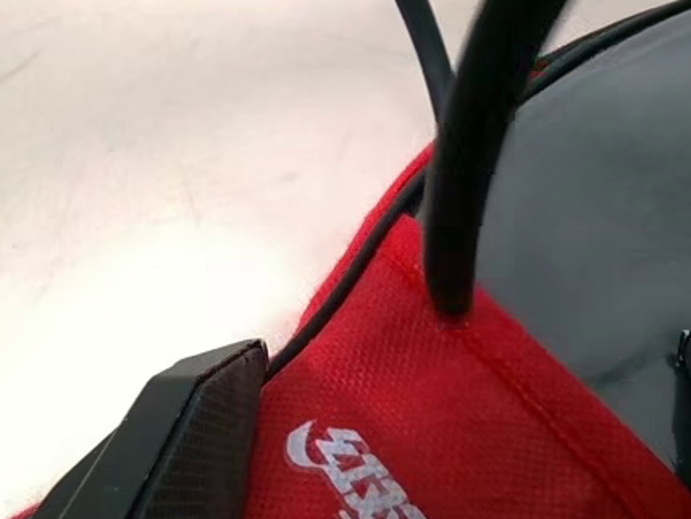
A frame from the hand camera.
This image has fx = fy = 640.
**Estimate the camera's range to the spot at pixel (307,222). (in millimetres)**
148

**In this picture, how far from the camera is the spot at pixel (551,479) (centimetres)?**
8.5

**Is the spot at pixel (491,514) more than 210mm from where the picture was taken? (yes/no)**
no

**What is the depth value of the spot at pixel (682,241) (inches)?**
4.2

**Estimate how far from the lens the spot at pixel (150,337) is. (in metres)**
0.137

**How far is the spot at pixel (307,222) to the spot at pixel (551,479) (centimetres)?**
8.3

